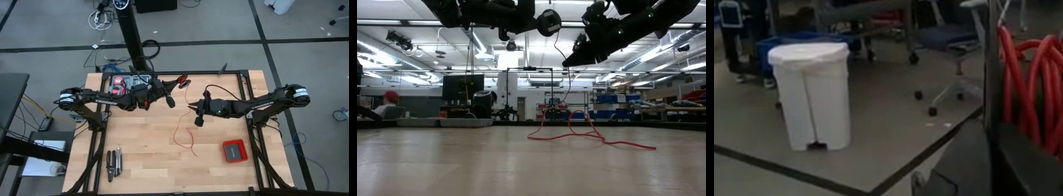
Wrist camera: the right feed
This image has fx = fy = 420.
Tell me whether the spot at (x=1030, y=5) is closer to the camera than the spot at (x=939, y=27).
No.
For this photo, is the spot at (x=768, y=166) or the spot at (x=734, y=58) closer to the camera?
The nearer one is the spot at (x=768, y=166).
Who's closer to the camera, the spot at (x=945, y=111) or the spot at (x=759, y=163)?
The spot at (x=759, y=163).
